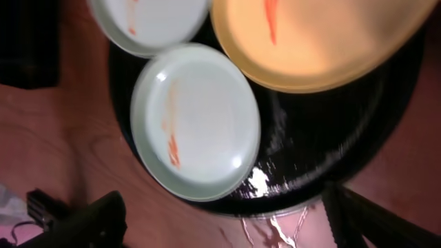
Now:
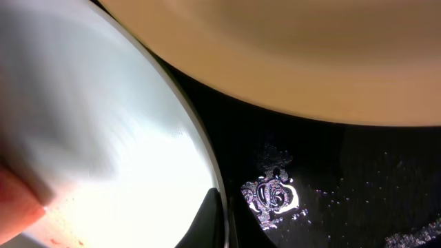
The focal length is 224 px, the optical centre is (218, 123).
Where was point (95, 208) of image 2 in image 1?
[203, 111]
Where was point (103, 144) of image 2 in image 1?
[221, 78]
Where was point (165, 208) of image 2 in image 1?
[237, 111]
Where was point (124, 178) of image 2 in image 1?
[224, 95]
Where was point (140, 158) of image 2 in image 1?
[235, 85]
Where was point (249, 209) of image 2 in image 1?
on the gripper
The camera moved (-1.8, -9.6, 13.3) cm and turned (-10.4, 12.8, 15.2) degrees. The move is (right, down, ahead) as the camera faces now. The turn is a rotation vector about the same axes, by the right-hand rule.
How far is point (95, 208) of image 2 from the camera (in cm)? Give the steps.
Same point in image 1: (203, 111)
Lens distortion: small
Corrected for the turn = (203, 111) rotated by (10.4, -12.8, -15.2) degrees = (142, 80)
Disparity in y = 80 - 208 = -128 px
Pixels from centre = 80 - 123 = -43 px
Depth = (focal length * move down - pixels from centre * move ahead) / disparity = (224 * (-9.6) - (-43) * 13.3) / (-128) = (-2150.4 - (-571.9)) / (-128) = -1578.5 / (-128) = 12.3 cm
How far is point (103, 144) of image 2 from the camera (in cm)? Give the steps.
Same point in image 1: (221, 78)
Lens distortion: small
Corrected for the turn = (221, 78) rotated by (10.4, -12.8, -15.2) degrees = (151, 40)
Disparity in y = 40 - 144 = -104 px
Pixels from centre = 40 - 123 = -83 px
Depth = (focal length * move down - pixels from centre * move ahead) / disparity = (224 * (-9.6) - (-83) * 13.3) / (-104) = (-2150.4 - (-1103.9)) / (-104) = -1046.5 / (-104) = 10.1 cm
